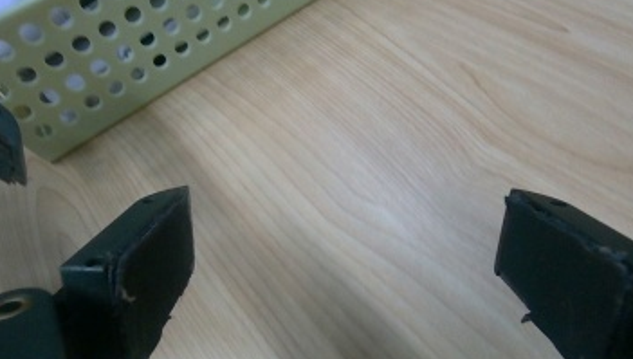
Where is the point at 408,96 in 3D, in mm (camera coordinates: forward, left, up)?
(216, -50, 45)

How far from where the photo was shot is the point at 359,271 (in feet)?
0.55

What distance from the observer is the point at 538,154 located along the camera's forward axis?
18.6 cm

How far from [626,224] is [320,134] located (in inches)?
5.53

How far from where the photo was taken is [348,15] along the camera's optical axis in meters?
0.26

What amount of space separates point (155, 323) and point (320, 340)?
95 millimetres

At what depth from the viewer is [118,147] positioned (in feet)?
0.74

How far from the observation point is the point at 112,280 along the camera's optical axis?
6.1 cm

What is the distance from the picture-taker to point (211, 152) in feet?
0.70

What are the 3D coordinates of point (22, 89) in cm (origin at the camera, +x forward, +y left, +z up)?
(18.8, 14.4, 4.4)

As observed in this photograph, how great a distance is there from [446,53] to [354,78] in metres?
0.06

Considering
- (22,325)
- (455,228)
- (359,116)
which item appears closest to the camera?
(22,325)

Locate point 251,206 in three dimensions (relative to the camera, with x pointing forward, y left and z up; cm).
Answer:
(19.2, 3.2, -1.3)

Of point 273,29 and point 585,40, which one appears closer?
point 585,40

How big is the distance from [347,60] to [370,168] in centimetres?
8.0

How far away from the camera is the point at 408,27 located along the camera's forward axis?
24.6 centimetres

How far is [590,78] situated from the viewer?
0.672 feet

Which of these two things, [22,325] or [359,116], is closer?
[22,325]

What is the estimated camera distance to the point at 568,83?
0.673ft

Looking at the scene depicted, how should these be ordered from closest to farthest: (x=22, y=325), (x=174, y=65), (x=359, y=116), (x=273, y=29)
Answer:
(x=22, y=325) → (x=359, y=116) → (x=174, y=65) → (x=273, y=29)

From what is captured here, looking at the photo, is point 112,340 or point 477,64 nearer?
point 112,340

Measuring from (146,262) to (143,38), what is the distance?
0.19 m

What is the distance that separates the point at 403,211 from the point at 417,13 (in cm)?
14.2
